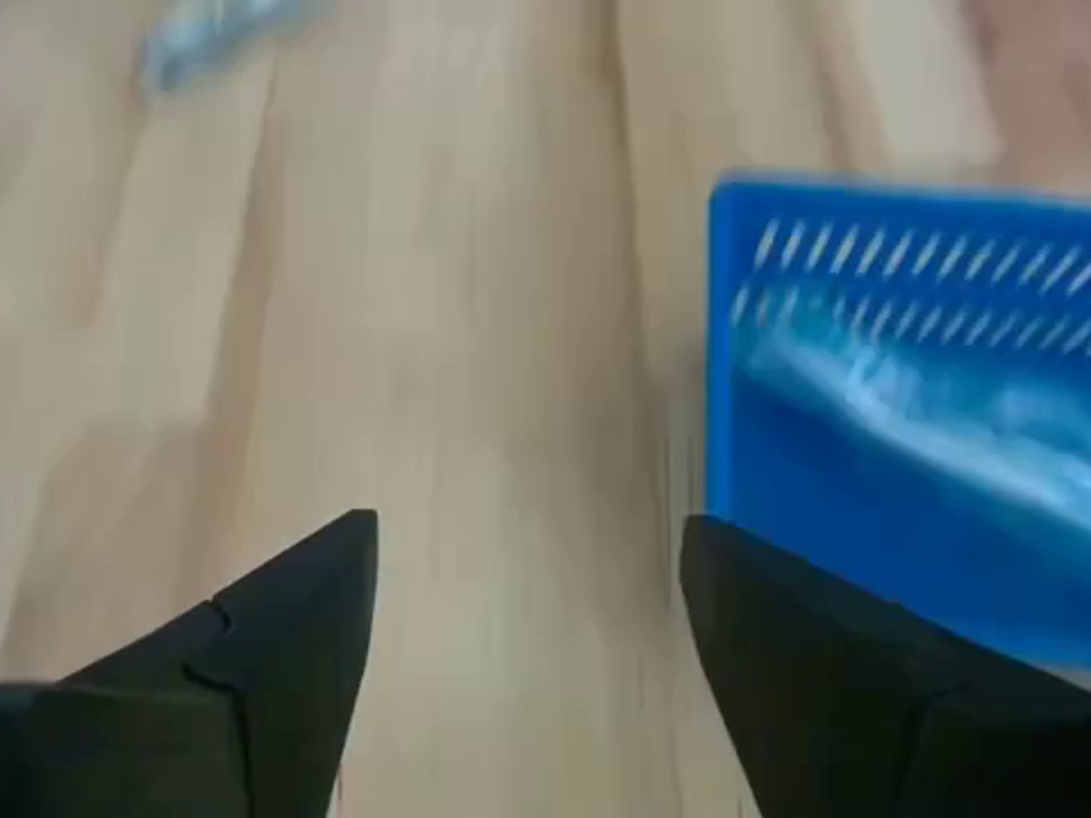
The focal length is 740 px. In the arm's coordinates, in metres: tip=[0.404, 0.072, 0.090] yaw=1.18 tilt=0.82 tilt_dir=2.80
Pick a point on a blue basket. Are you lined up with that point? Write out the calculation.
Blue basket: pixel (1035, 285)
Going straight down, the gripper lands at: (535, 644)
Gap right in the image ≈ 0.140 m
Gap up in the image ≈ 0.089 m
Image right, in the arm's axes = (cos(yaw), sin(yaw)) = (cos(1.18), sin(1.18)) = (0.381, 0.925)
Image up, in the arm's axes = (-sin(yaw), cos(yaw)) = (-0.925, 0.381)
Move = gap right · image right + gap up · image up = 0.140 · (0.381, 0.925) + 0.089 · (-0.925, 0.381) = (-0.029, 0.163) m
Target = tip + move = (0.404, 0.072) + (-0.029, 0.163) = (0.375, 0.235) m
Length of the move = √((-0.029)² + 0.163²) = 0.166 m
Lined up (within 0.02 m)? 0.166 ≥ 0.02, so no
